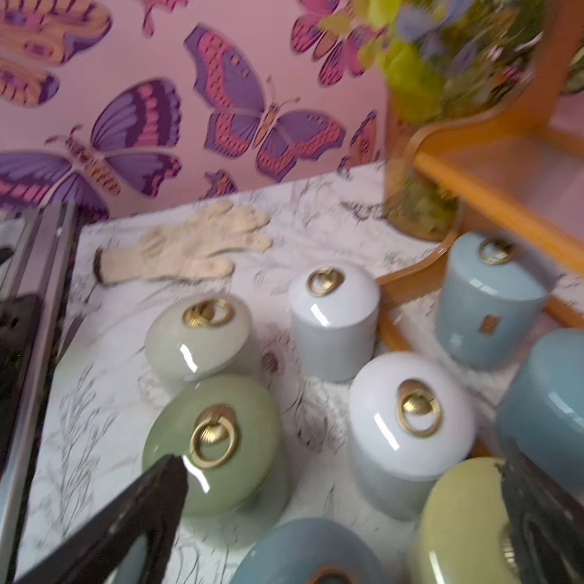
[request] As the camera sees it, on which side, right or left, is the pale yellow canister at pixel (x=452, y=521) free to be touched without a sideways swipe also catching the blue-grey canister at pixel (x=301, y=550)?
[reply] right
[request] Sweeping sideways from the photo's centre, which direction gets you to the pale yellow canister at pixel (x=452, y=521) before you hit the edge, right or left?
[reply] right
